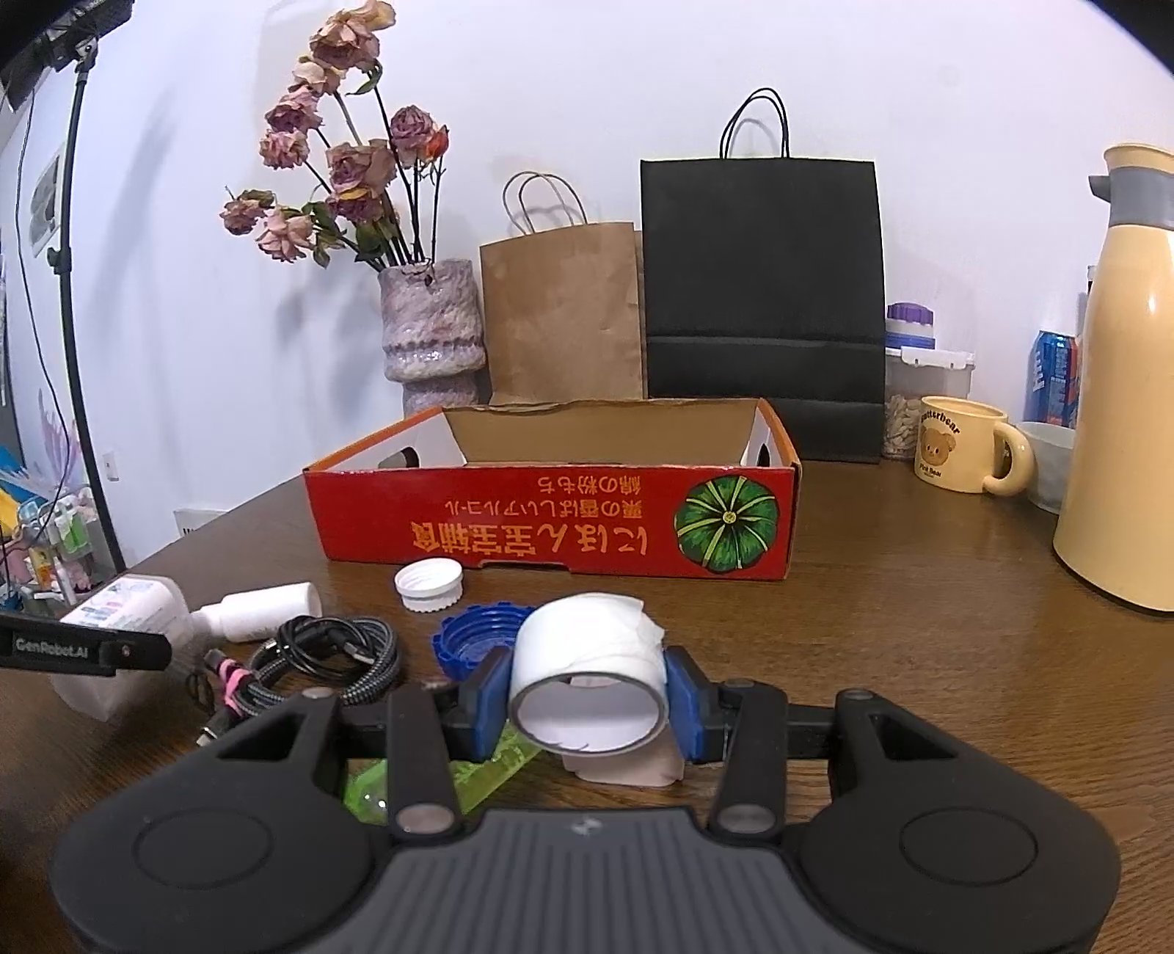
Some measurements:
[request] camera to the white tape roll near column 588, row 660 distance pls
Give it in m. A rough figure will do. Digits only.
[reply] 0.12
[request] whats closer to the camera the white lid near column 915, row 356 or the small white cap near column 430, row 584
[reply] small white cap
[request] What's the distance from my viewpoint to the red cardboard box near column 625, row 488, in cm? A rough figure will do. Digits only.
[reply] 30
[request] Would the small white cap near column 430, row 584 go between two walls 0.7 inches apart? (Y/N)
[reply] N.
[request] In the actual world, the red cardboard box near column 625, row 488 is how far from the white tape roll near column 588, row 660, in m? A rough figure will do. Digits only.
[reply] 0.19
